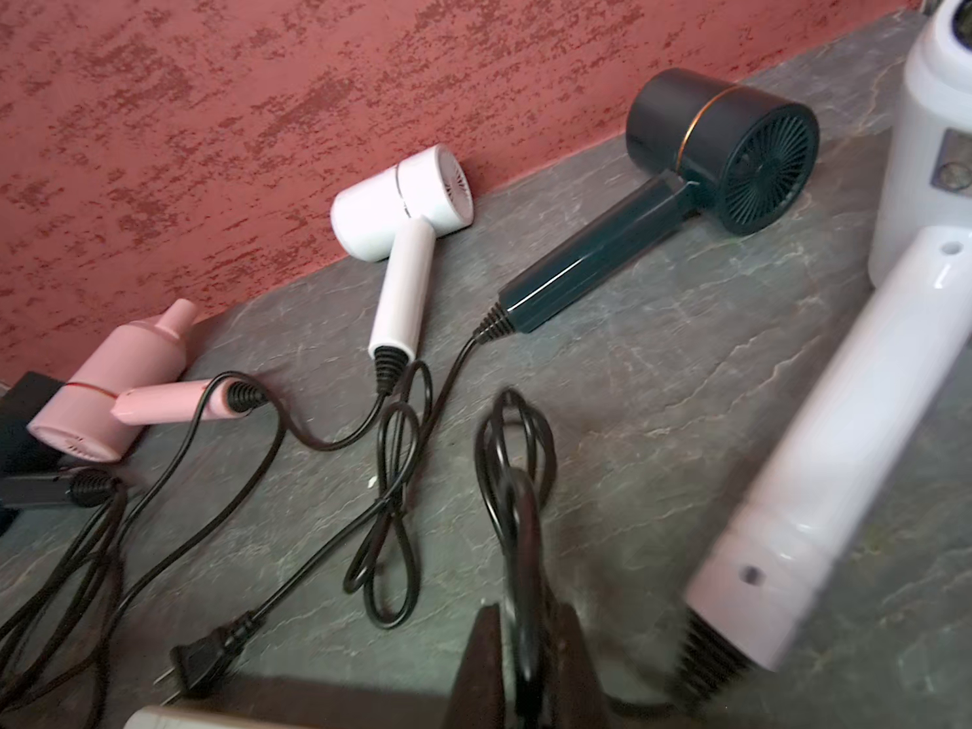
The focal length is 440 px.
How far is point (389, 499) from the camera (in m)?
0.236
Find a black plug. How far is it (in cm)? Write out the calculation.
Pixel: (205, 659)
Edges: (200, 638), (221, 681)
Size in the image = sqrt((221 - 200)^2 + (681 - 638)^2) = 48 px
Physical size ≈ 2.4 cm
Distance = focal length * physical size / size in the image = 440 * 2.4 / 48 = 22.0 cm
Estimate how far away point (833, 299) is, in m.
0.230
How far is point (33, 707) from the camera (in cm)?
28.1
